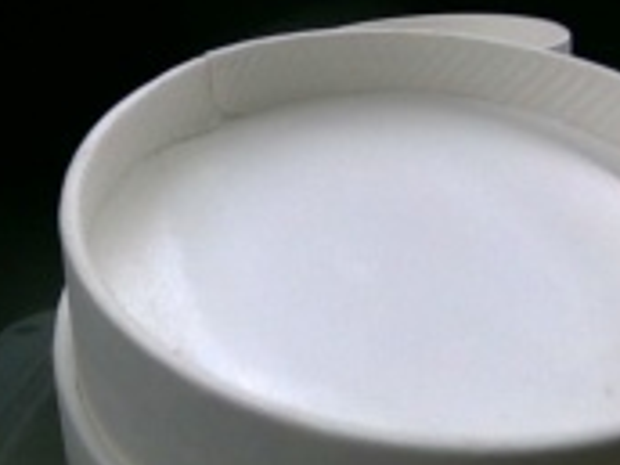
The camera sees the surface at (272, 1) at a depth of 1.38 m.
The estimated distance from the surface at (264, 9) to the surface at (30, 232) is 0.56 m.
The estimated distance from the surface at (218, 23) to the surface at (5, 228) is 0.50 m.
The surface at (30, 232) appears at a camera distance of 1.35 m.
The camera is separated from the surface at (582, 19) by 1.27 m.
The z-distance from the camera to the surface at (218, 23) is 1.35 m.
